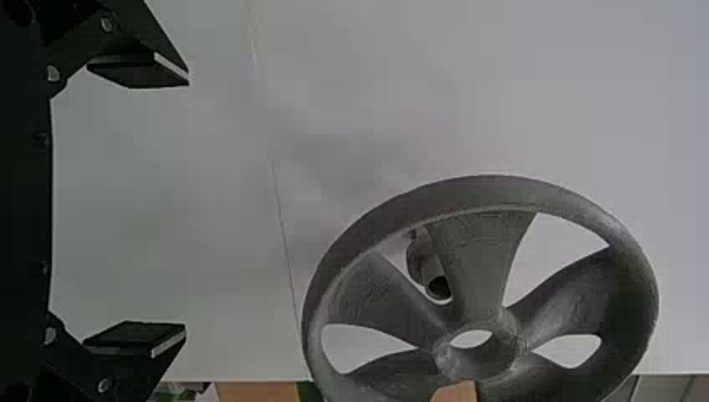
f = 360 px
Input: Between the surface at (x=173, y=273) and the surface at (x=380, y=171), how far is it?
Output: My estimate is 34.0 cm.
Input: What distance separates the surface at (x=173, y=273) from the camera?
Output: That's 52.9 cm.
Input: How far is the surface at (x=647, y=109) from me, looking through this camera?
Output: Around 41.3 cm.
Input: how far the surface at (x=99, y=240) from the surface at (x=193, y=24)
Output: Straight line: 33.1 cm.
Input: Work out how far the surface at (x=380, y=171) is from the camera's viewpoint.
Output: It's about 45.4 cm away.
